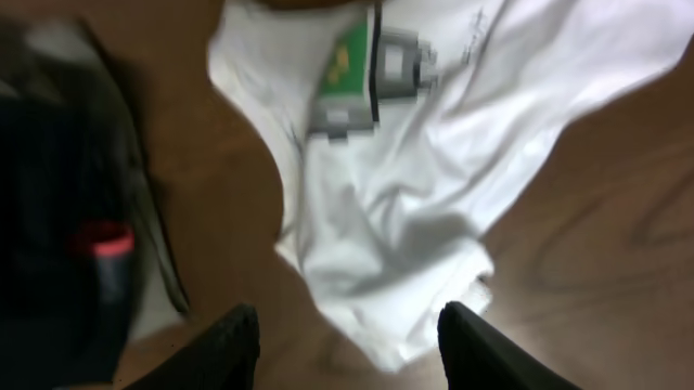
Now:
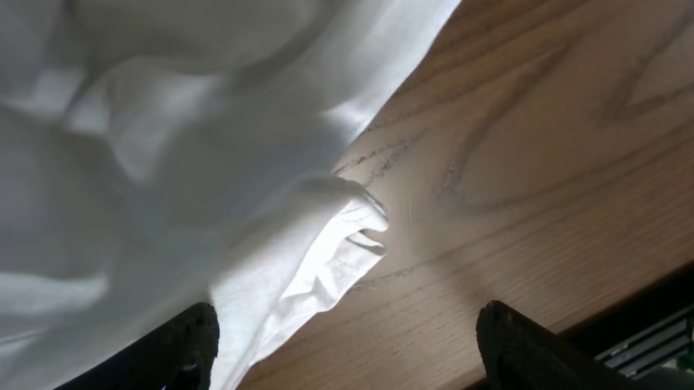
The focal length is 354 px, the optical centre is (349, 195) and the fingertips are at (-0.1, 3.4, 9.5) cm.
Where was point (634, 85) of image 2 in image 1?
[651, 223]
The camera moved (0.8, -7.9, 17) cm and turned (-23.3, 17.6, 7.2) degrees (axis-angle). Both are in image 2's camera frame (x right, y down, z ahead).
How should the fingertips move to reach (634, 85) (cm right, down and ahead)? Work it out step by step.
Same point in image 1: (651, 223)
Lens distortion: small
Without the rotation = (651, 223) rotated by (23.3, -17.6, -7.2) degrees = (503, 54)
Shift in x = 503 − 634 = -131 px
Pixels from centre = 503 − 349 = 154 px
Depth = (focal length × move right − pixels from centre × move ahead) ÷ shift = (354 × 0.8 − 154 × 17) ÷ (-131) = (283.2 − 2618) ÷ (-131) = -2334.8 ÷ (-131) = 17.8 cm
Right of the camera ≈ 14.6 cm
Down from the camera ≈ -5.7 cm
From the fingertips = (right, down, depth) − fingertips = (14.6, -5.7, 17.8) − (-0.1, 3.4, 9.5) = (14.7, -9.1, 8.3) cm
Between the fingers? no
